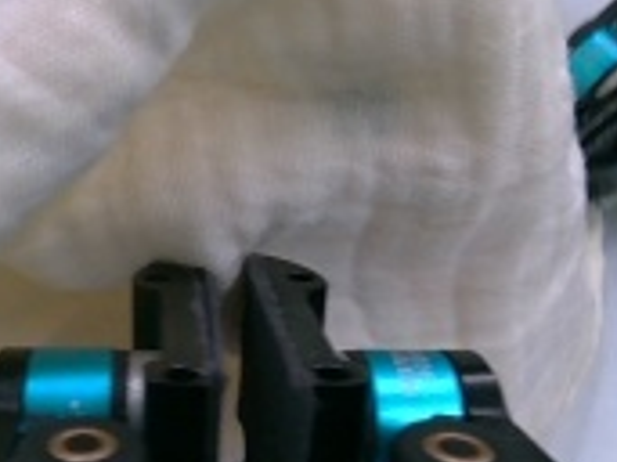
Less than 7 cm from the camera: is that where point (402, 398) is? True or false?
false
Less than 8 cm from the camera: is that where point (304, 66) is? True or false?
false
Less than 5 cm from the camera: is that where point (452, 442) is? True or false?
false
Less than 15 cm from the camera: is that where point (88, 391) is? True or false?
true
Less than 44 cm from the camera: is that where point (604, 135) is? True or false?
true
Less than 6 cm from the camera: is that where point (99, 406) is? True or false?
false
